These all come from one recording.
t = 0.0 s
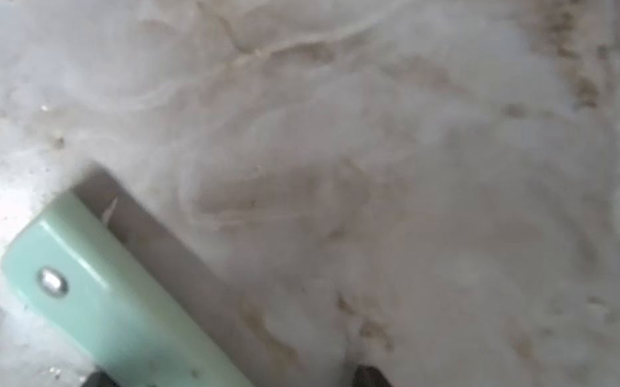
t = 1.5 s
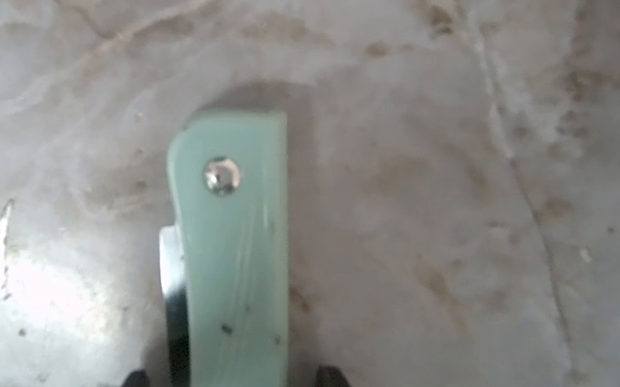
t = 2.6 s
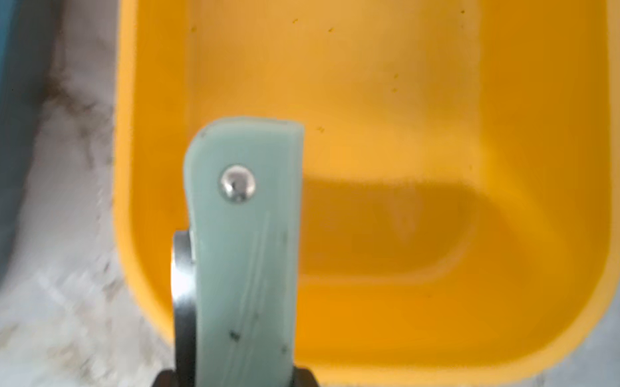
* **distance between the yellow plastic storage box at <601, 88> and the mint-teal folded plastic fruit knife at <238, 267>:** 0.141 m.
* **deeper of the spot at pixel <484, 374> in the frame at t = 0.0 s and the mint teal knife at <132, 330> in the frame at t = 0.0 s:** The spot at pixel <484, 374> in the frame at t = 0.0 s.
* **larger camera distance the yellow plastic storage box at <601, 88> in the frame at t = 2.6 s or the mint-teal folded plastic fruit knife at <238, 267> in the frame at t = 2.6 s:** The yellow plastic storage box.
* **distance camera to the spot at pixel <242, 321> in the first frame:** 0.097 m.
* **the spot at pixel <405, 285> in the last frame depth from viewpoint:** 0.212 m.
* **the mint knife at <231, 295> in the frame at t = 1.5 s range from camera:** 0.084 m.
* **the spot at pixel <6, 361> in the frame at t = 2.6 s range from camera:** 0.189 m.
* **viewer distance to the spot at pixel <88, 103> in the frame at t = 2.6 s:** 0.189 m.
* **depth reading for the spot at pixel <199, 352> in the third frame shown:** 0.088 m.
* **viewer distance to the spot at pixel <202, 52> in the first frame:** 0.079 m.
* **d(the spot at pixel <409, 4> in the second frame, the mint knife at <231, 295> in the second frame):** 0.060 m.
